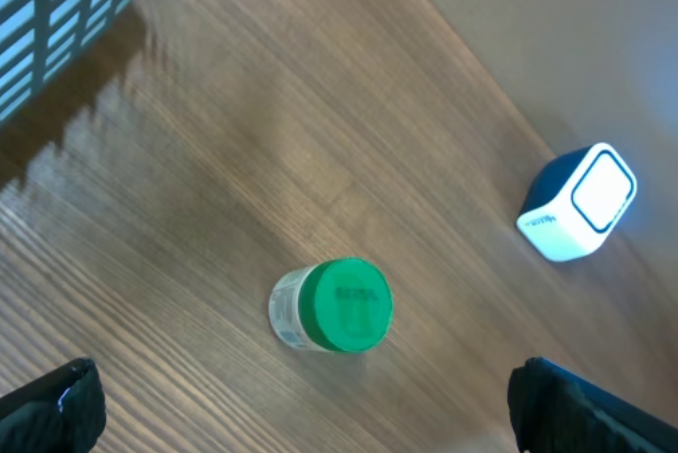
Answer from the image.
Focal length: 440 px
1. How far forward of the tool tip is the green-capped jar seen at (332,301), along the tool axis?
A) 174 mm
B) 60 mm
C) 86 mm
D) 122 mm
A)
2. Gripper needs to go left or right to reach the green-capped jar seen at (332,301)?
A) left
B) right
B)
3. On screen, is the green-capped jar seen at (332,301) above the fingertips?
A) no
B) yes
B)
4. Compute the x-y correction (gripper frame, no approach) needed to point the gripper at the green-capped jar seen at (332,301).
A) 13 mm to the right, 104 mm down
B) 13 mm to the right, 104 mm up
A)
